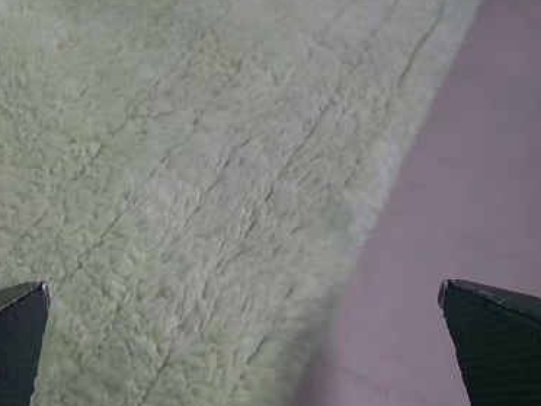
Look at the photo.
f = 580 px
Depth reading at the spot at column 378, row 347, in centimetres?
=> 12.4 centimeters.
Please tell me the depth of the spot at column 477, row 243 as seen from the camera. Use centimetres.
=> 15.0 centimeters.
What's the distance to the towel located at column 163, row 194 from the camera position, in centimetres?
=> 11.9 centimeters.
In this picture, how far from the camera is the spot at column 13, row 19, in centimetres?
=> 13.1 centimeters.
